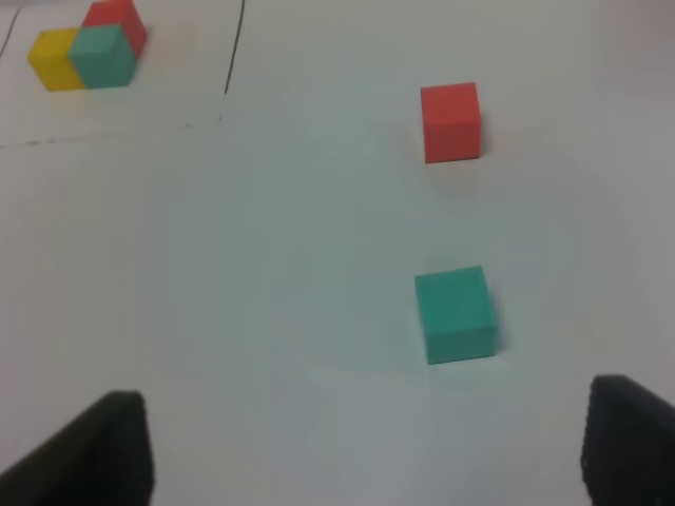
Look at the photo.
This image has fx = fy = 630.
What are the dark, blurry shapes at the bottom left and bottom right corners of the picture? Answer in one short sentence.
They look like the fingers of the gripper.
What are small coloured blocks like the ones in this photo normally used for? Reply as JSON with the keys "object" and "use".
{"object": "coloured block", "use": "stacking, building or sorting"}
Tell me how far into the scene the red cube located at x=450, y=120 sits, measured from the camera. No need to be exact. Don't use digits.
four hundred fifty-three millimetres
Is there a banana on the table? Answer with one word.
No
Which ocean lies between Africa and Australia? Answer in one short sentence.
The Indian Ocean lies between Africa and Australia.
